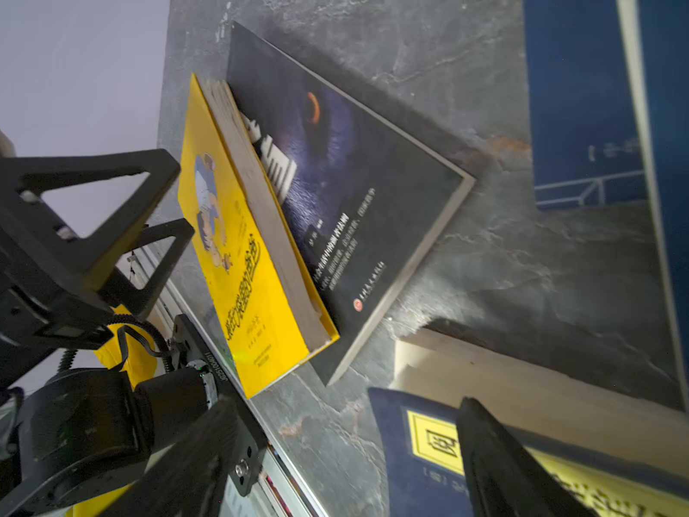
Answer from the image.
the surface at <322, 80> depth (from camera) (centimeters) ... 16.8
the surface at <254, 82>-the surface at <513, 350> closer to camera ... surface at <513, 350>
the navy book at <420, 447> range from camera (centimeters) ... 12.4
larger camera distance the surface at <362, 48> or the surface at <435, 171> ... surface at <362, 48>
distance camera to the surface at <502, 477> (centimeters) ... 7.1
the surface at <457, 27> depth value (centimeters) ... 13.3
